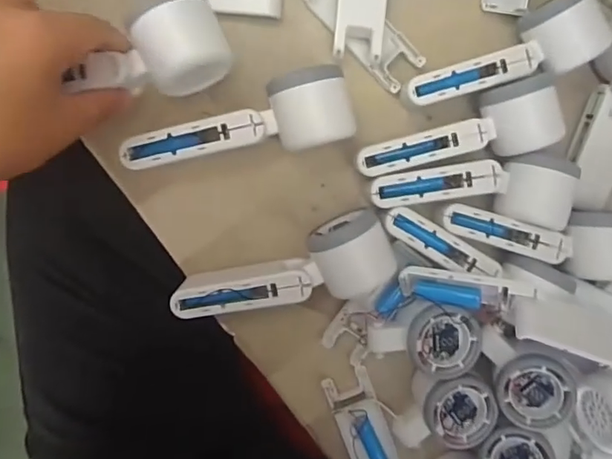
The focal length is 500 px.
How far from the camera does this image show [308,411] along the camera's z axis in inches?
17.17

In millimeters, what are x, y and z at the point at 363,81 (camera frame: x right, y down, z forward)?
(49, -124, 401)

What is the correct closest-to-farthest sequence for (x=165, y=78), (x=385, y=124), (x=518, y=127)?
(x=165, y=78) < (x=518, y=127) < (x=385, y=124)

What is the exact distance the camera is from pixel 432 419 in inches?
15.29

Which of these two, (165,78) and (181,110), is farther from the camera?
(181,110)

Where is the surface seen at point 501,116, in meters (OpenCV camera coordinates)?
(0.152, -0.087, 0.366)

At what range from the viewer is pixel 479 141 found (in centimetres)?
36.4

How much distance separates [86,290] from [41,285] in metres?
0.037

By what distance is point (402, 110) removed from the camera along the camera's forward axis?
0.402 m

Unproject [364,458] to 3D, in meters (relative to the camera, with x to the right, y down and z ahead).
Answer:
(0.051, 0.192, 0.431)

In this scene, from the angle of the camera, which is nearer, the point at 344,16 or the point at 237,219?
the point at 344,16

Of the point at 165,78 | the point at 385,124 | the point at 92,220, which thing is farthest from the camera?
the point at 92,220

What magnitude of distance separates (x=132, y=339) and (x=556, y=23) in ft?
1.506

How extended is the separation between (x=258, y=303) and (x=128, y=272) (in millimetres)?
156

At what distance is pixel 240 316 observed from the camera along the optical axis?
16.64 inches

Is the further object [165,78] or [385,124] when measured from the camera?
[385,124]

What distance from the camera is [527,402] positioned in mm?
377

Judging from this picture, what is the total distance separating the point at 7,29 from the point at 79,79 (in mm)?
77

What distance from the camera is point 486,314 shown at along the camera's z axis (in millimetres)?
391

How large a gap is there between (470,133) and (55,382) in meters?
0.414

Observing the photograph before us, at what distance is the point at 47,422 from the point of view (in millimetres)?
474

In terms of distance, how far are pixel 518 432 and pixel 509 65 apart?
0.930 ft

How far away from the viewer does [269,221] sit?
414mm
